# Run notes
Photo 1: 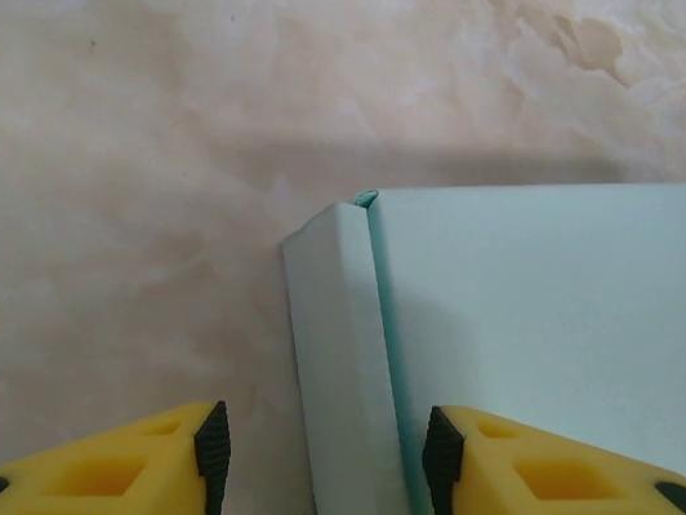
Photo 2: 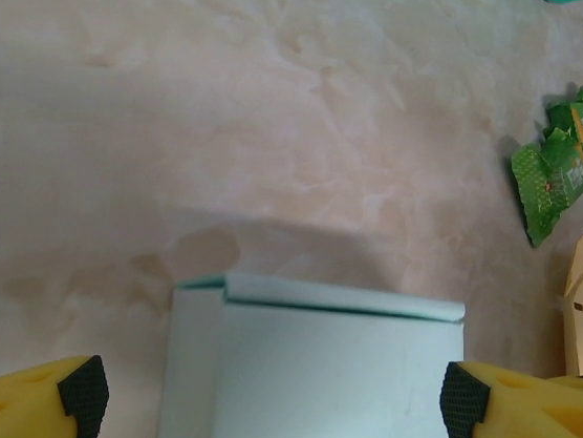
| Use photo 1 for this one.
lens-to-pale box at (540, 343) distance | 0.118 m |
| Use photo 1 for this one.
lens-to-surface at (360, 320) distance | 0.102 m |
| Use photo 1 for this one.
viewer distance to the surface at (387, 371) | 0.102 m |
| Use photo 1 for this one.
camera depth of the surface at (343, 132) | 0.146 m |
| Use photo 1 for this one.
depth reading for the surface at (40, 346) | 0.104 m |
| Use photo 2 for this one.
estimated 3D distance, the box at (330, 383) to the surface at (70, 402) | 0.071 m |
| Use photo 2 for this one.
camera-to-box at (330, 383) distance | 0.120 m |
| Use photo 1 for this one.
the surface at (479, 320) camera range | 0.112 m |
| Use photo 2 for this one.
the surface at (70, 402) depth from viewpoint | 0.076 m |
